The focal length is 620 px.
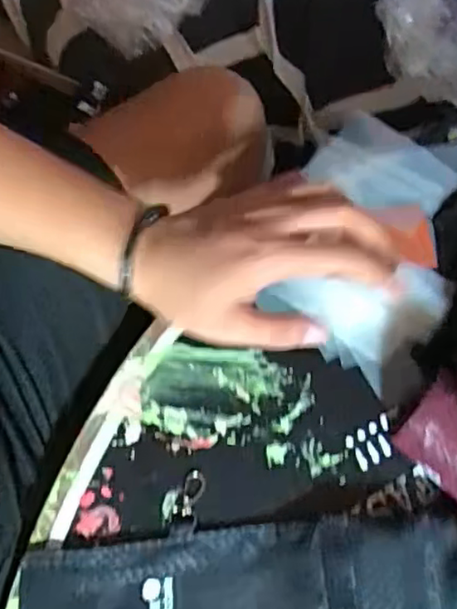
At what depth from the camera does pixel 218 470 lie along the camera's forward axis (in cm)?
42.6

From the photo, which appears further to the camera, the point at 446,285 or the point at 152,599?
the point at 446,285

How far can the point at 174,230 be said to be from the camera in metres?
0.37

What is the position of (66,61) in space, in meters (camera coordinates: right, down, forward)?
(-0.257, -0.388, 0.981)

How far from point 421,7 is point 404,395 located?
25.23 inches

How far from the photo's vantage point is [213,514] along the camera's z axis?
1.362ft

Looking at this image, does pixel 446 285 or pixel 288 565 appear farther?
pixel 446 285

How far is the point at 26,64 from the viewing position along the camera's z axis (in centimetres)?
96.1

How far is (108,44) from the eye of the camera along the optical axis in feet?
2.98

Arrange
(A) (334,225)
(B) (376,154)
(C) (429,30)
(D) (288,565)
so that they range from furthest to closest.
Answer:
(C) (429,30) > (B) (376,154) > (D) (288,565) > (A) (334,225)

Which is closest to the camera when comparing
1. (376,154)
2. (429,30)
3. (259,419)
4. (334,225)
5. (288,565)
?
(334,225)

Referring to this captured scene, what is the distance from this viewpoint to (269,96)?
91.4 centimetres

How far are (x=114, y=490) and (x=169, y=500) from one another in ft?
0.12

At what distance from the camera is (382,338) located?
1.478 ft

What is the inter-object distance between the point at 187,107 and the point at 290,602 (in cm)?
40.9

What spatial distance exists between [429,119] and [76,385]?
363mm

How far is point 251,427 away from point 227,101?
293mm

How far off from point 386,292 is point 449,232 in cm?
7.1

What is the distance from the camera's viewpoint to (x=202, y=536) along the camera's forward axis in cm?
41.0

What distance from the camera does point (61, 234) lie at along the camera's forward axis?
0.37m

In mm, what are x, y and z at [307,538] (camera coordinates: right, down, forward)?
(50, 148, 399)

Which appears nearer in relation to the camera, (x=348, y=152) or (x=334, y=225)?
(x=334, y=225)

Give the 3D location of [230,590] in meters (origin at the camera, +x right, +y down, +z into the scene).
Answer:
(0.002, 0.178, 0.399)
